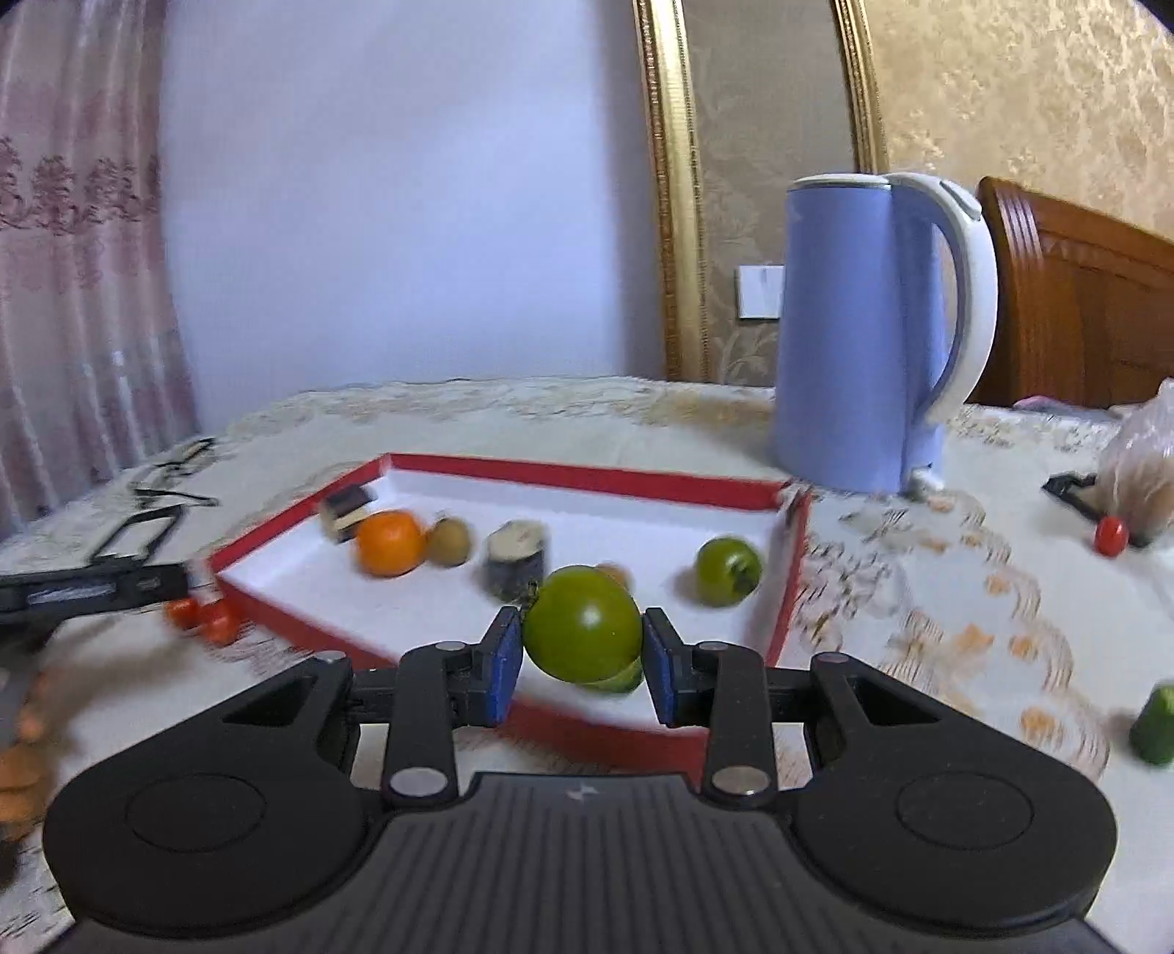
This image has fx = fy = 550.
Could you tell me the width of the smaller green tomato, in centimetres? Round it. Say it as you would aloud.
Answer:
three centimetres
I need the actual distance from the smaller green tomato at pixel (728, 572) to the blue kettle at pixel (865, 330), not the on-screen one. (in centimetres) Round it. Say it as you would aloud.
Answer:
twenty-one centimetres
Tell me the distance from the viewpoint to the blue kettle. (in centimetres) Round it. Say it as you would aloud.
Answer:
thirty-three centimetres
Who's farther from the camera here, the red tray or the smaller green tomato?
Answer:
the red tray
